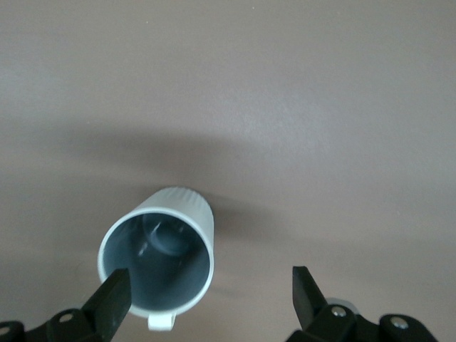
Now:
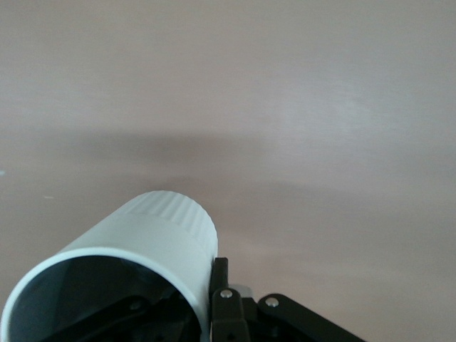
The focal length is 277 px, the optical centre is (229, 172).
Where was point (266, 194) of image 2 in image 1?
[67, 186]
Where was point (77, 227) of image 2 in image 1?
out of view
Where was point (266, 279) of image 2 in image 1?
[67, 278]
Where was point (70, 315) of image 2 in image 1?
moved
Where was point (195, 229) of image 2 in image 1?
moved
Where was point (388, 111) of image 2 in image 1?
[195, 111]
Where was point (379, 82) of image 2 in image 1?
[186, 79]
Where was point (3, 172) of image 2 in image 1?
out of view
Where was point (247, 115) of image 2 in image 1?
[48, 98]
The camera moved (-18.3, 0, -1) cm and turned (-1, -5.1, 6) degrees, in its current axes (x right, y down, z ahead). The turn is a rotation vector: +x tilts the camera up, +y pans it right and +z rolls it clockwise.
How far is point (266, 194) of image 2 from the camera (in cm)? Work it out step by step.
Match in image 1: (67, 186)
Lens distortion: small
Corrected for the turn = (67, 186) rotated by (1, 5.1, -6) degrees = (101, 195)
Parallax in x = 101 - 266 = -165 px
Pixels from centre = 101 - 229 = -128 px
Depth = (focal length · move right - pixels from centre · move ahead) / parallax = (277 · (-18.3) - (-128) · (-1)) / (-165) = (-5069.1 - 128) / (-165) = -5197.1 / (-165) = 31.5 cm
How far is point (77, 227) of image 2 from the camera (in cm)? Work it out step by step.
Match in image 1: out of view, so can't triangulate
Estimated depth ≈ 33.1 cm
